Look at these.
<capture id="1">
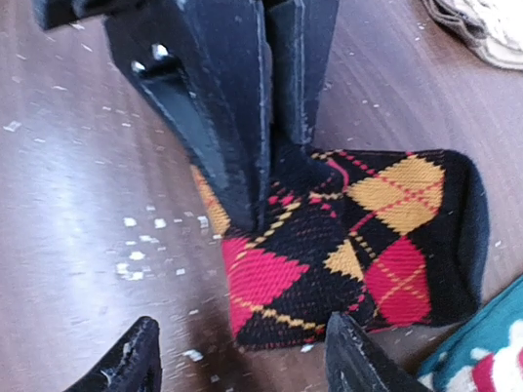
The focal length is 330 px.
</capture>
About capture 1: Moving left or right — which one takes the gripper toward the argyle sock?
right
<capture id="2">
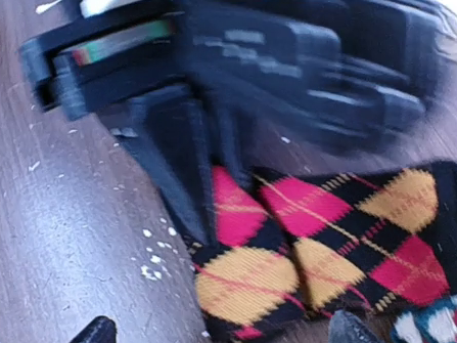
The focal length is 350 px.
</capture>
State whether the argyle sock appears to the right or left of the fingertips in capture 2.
right
